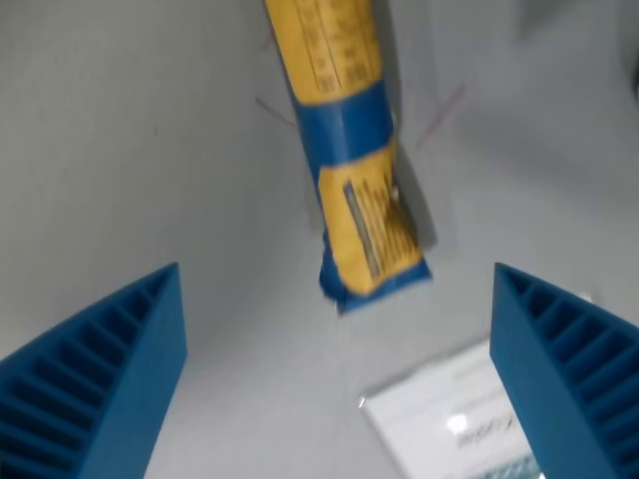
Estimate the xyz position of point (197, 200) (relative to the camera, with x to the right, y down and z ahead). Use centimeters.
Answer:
(-4.6, -1.5, 29.7)

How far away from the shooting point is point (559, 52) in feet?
0.901

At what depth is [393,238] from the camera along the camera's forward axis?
0.890 ft

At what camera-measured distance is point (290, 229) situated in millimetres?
301

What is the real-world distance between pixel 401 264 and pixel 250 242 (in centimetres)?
6.2

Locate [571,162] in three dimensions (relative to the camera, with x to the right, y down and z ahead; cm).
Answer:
(9.3, -2.8, 28.9)

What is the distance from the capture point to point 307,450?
0.337 metres

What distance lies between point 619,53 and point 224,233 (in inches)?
6.18

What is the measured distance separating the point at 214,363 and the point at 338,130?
4.77 inches

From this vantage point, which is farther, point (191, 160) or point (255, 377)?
point (255, 377)

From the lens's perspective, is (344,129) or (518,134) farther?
(518,134)

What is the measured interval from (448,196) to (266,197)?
0.228 feet

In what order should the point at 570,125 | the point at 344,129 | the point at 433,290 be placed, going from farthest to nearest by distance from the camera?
the point at 433,290
the point at 570,125
the point at 344,129

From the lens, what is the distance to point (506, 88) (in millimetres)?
280

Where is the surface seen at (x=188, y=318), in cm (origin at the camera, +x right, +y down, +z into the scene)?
(-5.3, 3.2, 31.5)

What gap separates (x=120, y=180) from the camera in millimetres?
295

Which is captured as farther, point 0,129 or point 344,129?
point 0,129

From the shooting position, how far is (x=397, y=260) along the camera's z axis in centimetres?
27.7

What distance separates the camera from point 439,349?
318mm

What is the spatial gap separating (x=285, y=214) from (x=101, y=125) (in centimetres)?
7.4

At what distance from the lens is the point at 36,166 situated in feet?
0.963

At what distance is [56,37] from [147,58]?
31 millimetres

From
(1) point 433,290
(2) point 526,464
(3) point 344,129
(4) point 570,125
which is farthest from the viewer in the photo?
(2) point 526,464
